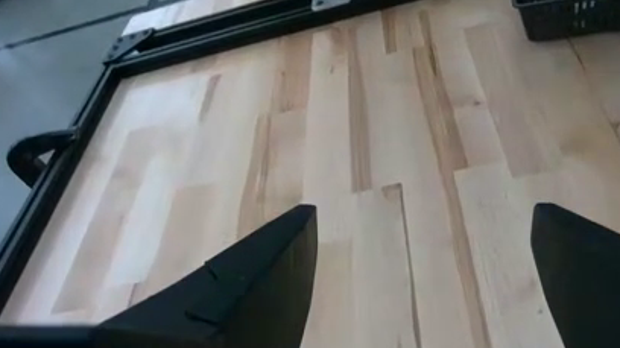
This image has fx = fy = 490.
Query: Work out how much the end effector should move sideways and vertically to point at the black basket near (563, 11). Report lengths in cm. Round it.
Result: Relative to where the gripper currently aims, the black basket near (563, 11) lies 16 cm right and 1 cm up.
Query: How far must you still advance to be level with the black basket near (563, 11) (cm)? Round it.
Result: Moving straight along its axis, the tool tip reaches the level of the black basket near (563, 11) after 37 cm.
